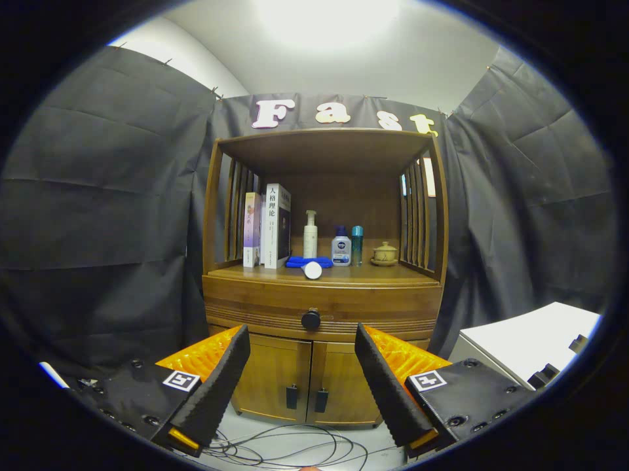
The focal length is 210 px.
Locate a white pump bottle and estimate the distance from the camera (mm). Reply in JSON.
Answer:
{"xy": [310, 234], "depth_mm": 691}

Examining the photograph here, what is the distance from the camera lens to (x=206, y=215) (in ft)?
1.544

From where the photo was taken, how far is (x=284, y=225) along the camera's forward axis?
668 mm

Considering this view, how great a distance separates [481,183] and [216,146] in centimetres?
149.1

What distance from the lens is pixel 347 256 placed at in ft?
2.192

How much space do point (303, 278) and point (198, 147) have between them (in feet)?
3.860

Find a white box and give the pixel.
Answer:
(528, 340)

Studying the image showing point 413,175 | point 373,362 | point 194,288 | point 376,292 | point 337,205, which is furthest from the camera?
point 194,288

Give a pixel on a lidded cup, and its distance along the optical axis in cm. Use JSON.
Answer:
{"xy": [385, 254], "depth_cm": 65.8}

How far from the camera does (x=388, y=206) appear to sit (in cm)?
77.6

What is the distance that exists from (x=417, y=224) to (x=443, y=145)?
4.672ft

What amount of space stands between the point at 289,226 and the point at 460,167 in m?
1.412

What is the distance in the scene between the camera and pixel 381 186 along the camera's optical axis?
78.2 centimetres

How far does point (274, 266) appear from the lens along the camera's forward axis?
585mm

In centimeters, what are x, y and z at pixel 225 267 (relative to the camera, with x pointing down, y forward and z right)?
(10.0, 54.4, -24.4)

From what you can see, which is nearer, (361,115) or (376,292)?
(376,292)

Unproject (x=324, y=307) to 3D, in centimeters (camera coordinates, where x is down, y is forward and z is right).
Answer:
(17.2, 42.2, 2.2)

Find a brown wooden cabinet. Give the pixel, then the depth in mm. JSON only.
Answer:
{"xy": [322, 294], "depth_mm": 424}

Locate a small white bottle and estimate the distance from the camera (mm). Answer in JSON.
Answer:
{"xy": [341, 247], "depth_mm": 667}

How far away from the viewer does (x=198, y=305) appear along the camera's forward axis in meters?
0.943

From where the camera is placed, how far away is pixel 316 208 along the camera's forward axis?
0.807 m

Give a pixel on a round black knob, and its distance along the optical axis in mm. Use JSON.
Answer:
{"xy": [310, 319], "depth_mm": 394}

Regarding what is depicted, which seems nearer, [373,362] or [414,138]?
[373,362]
